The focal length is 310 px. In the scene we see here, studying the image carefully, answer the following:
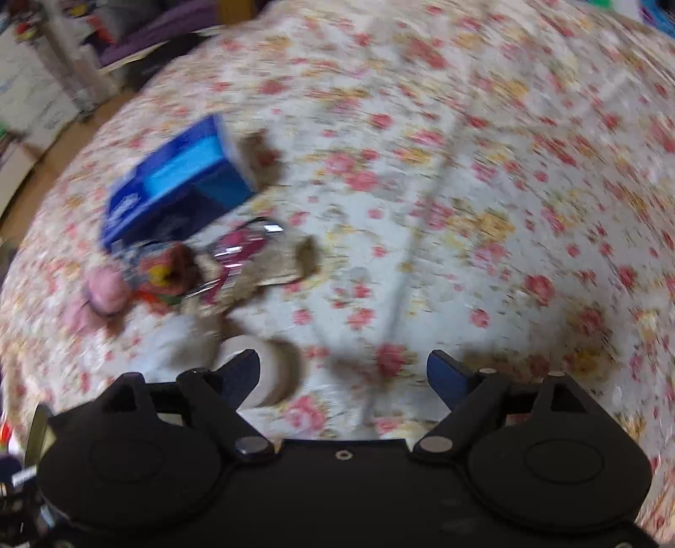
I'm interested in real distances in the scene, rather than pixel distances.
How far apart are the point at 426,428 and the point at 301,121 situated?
0.308 m

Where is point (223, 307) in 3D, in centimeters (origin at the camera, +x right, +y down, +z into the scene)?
(-9.1, 2.2, 22.1)

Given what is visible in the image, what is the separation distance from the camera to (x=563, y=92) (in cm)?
27.8

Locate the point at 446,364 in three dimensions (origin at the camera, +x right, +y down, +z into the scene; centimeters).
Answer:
(3.7, 3.2, 11.0)

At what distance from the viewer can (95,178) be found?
0.368m

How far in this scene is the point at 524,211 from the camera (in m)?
0.221

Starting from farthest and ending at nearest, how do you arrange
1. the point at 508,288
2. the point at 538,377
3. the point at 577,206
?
1. the point at 577,206
2. the point at 508,288
3. the point at 538,377

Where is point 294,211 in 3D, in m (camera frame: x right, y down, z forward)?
(-0.043, -0.054, 0.253)

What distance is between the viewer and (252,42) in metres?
0.413

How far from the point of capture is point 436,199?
23.3cm

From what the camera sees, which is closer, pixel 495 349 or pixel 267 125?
pixel 495 349

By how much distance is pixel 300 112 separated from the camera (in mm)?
316

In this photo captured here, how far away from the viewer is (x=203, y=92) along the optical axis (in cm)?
38.4

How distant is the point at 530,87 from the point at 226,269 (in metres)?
0.407

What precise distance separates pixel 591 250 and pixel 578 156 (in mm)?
135

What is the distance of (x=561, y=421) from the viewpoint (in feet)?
0.181

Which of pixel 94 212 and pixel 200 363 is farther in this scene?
pixel 94 212

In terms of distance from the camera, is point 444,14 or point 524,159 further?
point 444,14

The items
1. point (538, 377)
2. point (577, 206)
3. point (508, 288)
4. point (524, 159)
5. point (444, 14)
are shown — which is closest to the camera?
point (538, 377)

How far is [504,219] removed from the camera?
22.0cm

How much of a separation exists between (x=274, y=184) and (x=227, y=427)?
24.5cm

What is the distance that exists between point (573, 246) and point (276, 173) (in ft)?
0.879

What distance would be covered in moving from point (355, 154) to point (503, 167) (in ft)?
0.442
